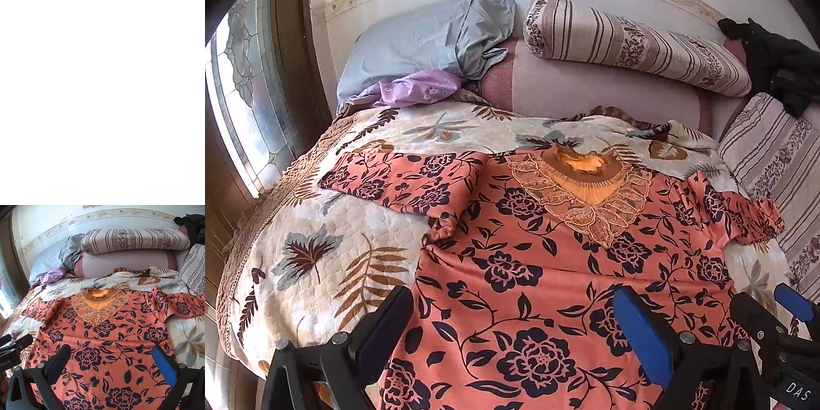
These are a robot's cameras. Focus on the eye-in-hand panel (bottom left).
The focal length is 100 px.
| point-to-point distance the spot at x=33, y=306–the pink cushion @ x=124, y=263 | 0.656 m |
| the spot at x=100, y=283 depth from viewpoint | 0.557 m |
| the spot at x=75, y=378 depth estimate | 0.185 m |
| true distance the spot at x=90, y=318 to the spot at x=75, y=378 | 0.212 m |
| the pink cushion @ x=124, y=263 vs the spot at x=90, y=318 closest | The spot at x=90, y=318 |
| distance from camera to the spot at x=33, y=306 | 0.518 m |
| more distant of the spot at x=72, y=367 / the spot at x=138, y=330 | The spot at x=138, y=330 |
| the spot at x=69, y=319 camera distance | 0.365 m |
